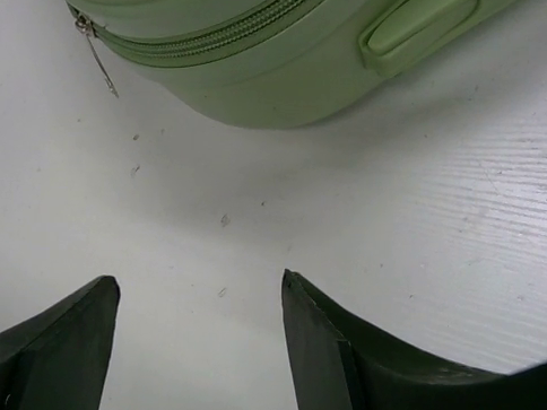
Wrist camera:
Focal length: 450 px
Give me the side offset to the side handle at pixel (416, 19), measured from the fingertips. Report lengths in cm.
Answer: 7.9 right
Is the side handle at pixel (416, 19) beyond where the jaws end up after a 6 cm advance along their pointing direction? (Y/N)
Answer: Y.
